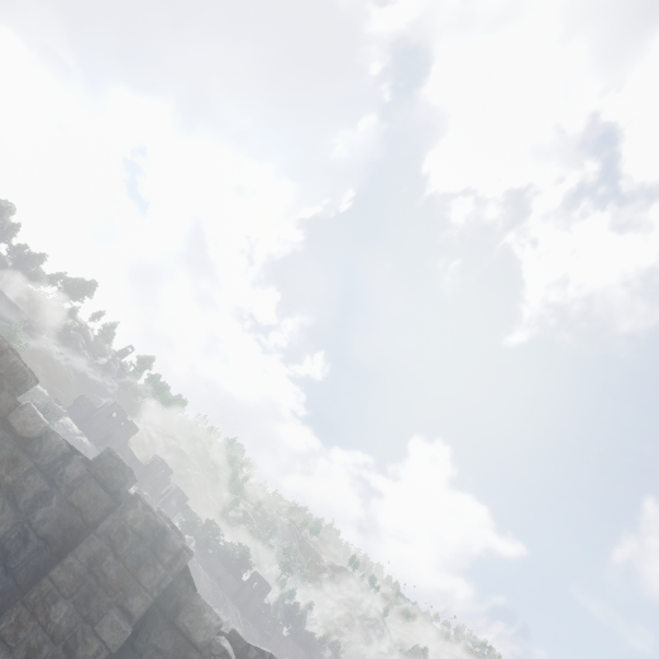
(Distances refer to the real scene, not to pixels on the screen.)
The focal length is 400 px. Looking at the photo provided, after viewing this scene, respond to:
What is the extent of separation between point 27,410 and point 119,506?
7.38ft

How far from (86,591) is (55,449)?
2.17 m

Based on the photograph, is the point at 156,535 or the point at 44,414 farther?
the point at 44,414

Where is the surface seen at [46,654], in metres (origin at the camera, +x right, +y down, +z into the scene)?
(-3.48, 3.97, 5.39)

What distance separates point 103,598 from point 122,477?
1.61 metres

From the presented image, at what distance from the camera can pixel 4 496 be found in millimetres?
6298

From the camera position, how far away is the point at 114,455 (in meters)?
6.87

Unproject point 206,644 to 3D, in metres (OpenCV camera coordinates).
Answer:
(-1.75, 4.48, 6.17)

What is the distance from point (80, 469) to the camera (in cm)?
671

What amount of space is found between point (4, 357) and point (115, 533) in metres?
3.35

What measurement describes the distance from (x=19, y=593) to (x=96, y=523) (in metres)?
1.10

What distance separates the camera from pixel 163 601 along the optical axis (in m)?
6.26

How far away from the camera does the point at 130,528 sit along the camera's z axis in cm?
621

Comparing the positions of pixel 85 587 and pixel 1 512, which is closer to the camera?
pixel 85 587

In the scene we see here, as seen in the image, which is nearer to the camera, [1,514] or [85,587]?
[85,587]

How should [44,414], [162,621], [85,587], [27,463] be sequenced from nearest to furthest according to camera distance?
[85,587], [162,621], [27,463], [44,414]

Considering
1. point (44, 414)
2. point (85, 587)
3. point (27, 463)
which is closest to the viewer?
point (85, 587)

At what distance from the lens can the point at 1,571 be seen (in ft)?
19.5

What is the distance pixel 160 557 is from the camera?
6.15m

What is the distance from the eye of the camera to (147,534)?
623 centimetres

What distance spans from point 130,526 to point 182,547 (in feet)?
2.64

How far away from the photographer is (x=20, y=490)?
6386 millimetres

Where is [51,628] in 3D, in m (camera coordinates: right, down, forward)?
(-3.51, 3.74, 5.51)
